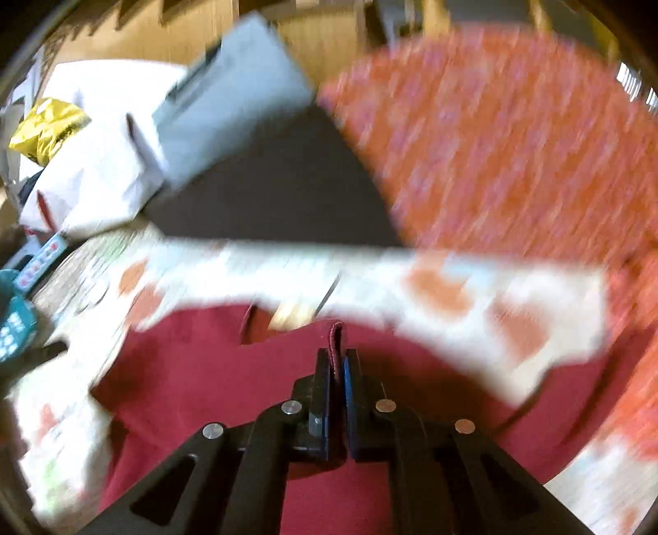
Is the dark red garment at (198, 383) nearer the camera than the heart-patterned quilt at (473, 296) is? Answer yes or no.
yes
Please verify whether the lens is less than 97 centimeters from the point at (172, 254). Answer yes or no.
yes
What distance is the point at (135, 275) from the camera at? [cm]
I'd say 36.4 centimeters.
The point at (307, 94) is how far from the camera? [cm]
The depth is 29.0 centimeters.
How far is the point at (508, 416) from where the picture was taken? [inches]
The camera is 6.3 inches from the point at (508, 416).
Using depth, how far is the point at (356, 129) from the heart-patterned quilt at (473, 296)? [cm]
It's about 26.2 centimeters.
